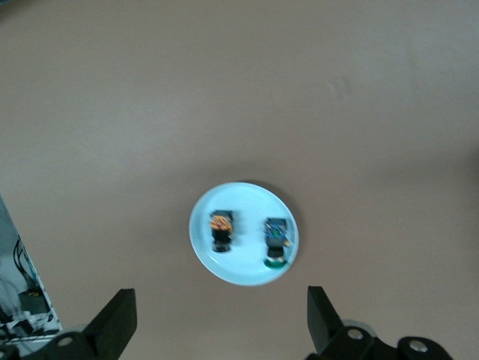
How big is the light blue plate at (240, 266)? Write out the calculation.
True size ≈ 18.6 cm
Edge pixels: (189, 234), (298, 234)
Size in the image = 298 − 189 = 109 px
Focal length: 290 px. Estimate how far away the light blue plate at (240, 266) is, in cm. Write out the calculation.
Distance from the camera = focal length × true size ÷ size in the image = 290 × 18.6 ÷ 109 = 49.5 cm
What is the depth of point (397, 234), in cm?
44.9
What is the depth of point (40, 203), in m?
0.58
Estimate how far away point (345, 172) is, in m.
0.44
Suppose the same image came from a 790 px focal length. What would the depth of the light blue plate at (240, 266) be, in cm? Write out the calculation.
Distance from the camera = focal length × true size ÷ size in the image = 790 × 18.6 ÷ 109 = 134.8 cm
